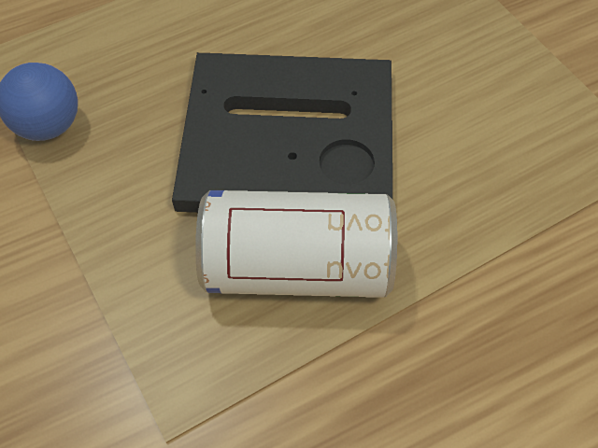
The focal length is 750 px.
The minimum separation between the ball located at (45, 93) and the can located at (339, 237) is 13 cm.
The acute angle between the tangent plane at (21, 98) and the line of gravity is 54 deg.
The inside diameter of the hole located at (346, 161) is 4 cm.
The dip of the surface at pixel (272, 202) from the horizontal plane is 22 deg.
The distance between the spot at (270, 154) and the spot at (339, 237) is 12 cm.
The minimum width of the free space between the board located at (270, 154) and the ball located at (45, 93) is 8 cm.
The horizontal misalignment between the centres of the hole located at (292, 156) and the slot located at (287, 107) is 5 cm.
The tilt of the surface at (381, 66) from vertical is 90 deg.
